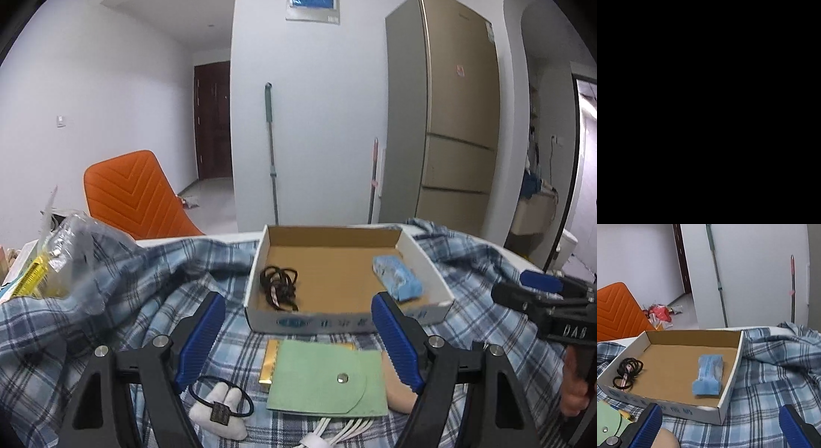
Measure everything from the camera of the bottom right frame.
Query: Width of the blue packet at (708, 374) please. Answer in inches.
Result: about 1.5in
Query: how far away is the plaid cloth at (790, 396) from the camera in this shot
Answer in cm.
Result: about 23.7cm
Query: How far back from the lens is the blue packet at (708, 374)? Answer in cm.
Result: about 25.5cm
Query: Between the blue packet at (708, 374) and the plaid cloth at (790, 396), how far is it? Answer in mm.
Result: about 127mm
